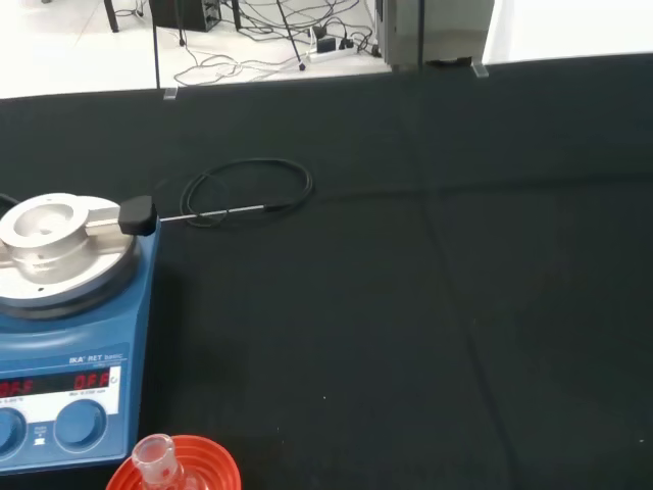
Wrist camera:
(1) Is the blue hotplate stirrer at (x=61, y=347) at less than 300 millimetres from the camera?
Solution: No
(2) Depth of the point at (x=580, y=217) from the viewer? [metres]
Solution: 0.717 metres
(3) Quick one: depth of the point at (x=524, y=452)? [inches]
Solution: 19.6 inches
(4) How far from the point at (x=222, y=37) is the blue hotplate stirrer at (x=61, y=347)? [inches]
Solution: 91.8 inches
